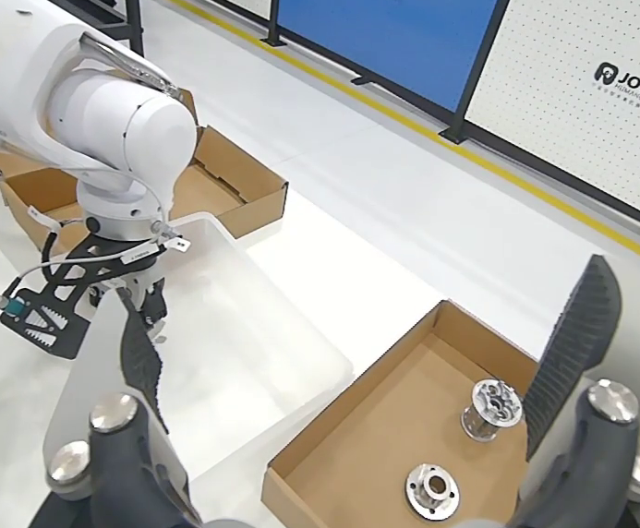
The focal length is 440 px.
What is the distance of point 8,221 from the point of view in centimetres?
64.9

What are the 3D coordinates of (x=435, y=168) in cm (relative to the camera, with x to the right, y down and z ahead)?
(51.1, -40.8, 200.7)

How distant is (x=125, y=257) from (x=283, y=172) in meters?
1.47

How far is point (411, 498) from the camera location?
0.44m

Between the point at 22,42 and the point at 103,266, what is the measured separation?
0.608 ft

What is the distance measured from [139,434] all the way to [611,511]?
3.04 inches

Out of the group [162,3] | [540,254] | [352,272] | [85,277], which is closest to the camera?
[85,277]

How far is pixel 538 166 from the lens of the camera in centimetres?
196.7

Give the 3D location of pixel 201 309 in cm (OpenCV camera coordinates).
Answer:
(-14.6, 6.2, 57.2)

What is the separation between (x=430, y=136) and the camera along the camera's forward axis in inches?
87.81

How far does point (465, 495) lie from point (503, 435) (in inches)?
3.56

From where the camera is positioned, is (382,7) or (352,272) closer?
(352,272)

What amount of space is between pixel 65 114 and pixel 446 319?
1.511 ft

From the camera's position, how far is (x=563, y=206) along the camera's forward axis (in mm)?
1940

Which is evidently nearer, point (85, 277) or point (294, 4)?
point (85, 277)

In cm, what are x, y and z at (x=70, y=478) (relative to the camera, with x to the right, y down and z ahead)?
(-4.3, 3.7, 8.2)

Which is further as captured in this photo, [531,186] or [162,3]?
[162,3]

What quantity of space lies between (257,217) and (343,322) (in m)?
0.21

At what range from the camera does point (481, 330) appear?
0.55 metres

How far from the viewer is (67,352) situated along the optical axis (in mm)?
406

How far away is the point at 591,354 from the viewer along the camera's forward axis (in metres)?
0.08

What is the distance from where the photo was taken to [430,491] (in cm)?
44.3

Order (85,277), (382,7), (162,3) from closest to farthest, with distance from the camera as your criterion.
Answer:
(85,277), (382,7), (162,3)
